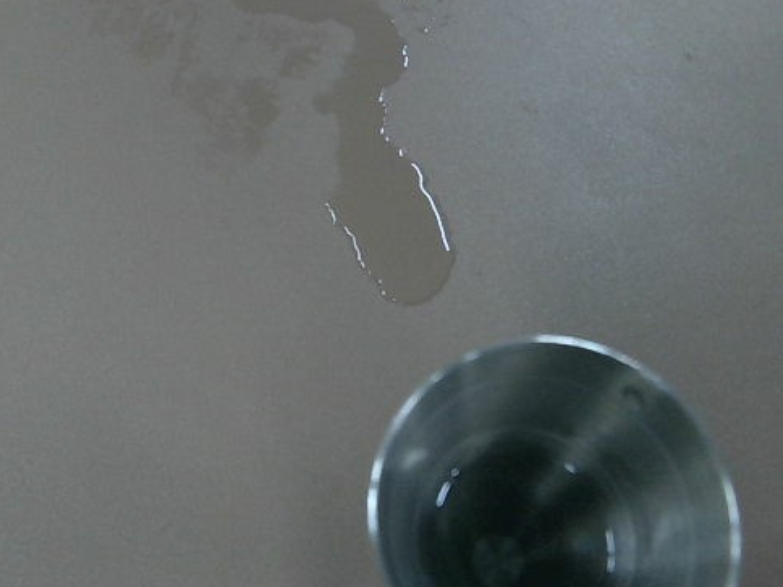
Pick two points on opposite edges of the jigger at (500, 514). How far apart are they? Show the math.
Real span ~ 4.6 cm
Edge pixels: (369, 514), (738, 514)
Apparent span = 738 - 369 = 369 px
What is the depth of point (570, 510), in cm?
12.5
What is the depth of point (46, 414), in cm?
21.5
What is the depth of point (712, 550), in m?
0.10
